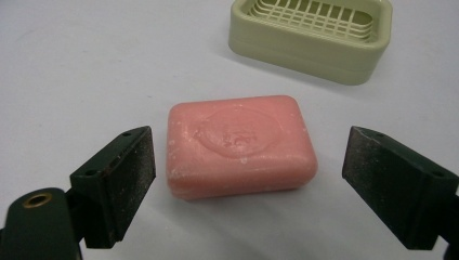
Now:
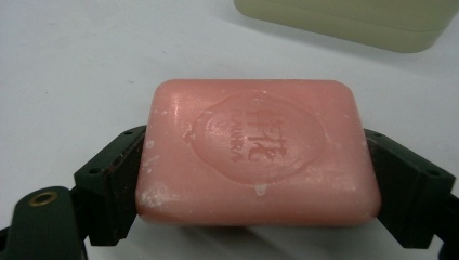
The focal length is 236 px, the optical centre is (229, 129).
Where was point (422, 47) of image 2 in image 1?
[360, 81]
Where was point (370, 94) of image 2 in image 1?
[324, 112]
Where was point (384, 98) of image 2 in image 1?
[334, 114]
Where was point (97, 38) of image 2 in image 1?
[123, 63]
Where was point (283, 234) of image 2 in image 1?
[260, 201]
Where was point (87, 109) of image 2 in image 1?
[115, 115]
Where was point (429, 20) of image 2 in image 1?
[360, 63]
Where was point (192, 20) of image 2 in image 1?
[196, 54]
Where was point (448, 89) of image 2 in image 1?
[376, 110]
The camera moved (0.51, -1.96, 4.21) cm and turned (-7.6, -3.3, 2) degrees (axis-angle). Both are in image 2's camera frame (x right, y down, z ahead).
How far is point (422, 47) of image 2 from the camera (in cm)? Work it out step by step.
Match in image 1: (360, 81)
Lens distortion: small
With the camera's turn undone = (360, 81) rotated by (7.6, 3.3, -2) degrees = (382, 40)
Disparity in x = 382 − 422 = -40 px
Pixels from centre = 382 − 229 = 153 px
Depth = (focal length × move right − pixels from centre × move ahead) / disparity = (236 × 0.51 − 153 × 4.21) / (-40) = (120.36 − 644.13) / (-40) = -523.77 / (-40) = 13.1 cm
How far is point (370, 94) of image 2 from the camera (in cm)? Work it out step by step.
Match in image 1: (324, 112)
Lens distortion: small
With the camera's turn undone = (324, 112) rotated by (7.6, 3.3, -2) degrees = (341, 75)
Disparity in x = 341 − 370 = -29 px
Pixels from centre = 341 − 229 = 112 px
Depth = (focal length × move right − pixels from centre × move ahead) / disparity = (236 × 0.51 − 112 × 4.21) / (-29) = (120.36 − 471.52) / (-29) = -351.16 / (-29) = 12.1 cm
